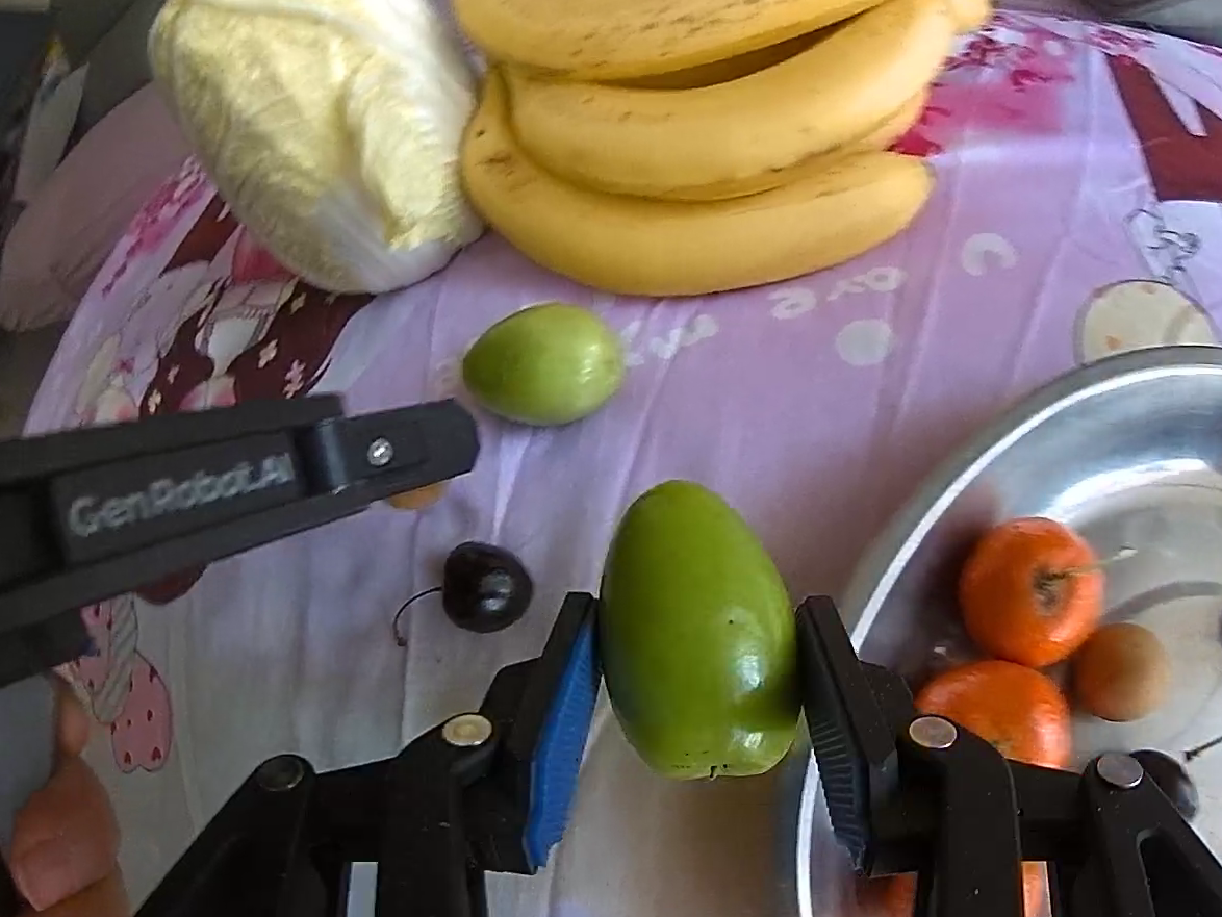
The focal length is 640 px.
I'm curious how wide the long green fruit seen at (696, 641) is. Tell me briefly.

About 3.5 cm, judging by the image.

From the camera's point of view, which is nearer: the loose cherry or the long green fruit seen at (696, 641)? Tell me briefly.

The long green fruit, by the look of it.

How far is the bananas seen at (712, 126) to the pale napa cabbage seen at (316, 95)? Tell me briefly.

Approximately 12.2 cm.

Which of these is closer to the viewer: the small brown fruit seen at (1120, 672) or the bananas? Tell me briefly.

The small brown fruit, by the look of it.

